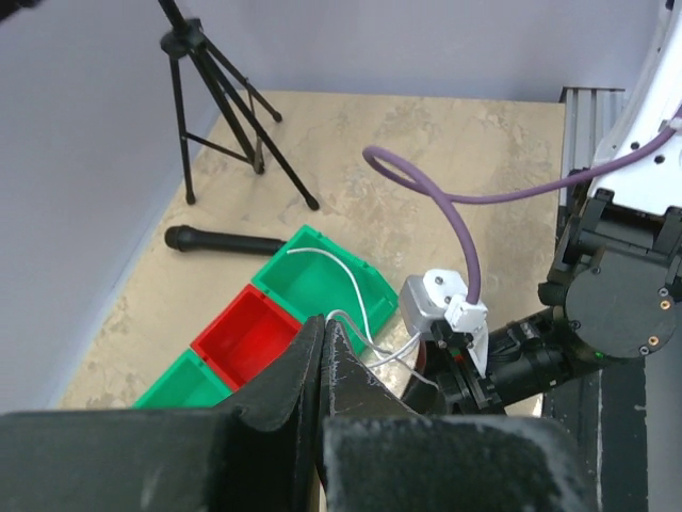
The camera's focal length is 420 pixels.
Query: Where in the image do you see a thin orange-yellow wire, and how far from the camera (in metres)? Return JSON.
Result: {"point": null, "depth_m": null}
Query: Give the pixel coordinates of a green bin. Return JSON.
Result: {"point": [304, 291]}
